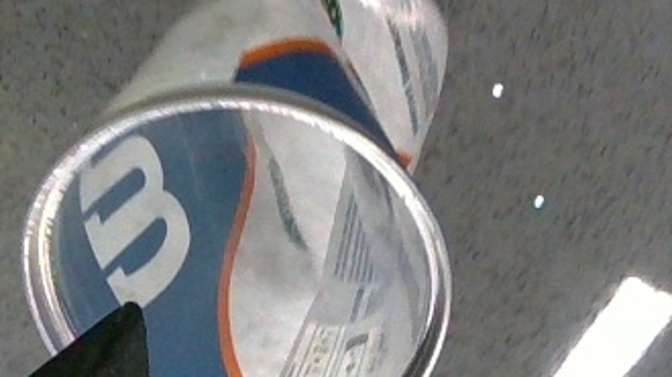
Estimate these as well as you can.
Prompt: Would the can at [241, 253] remain out ahead of the end effector after it moves 100 millimetres forward? Format: JSON
Response: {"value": false}

Prompt: How far left/right must the TCP travel to sit in line with the can at [241, 253]? Give it in millimeters. Format: JSON Positive means right.
Response: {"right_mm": -39}

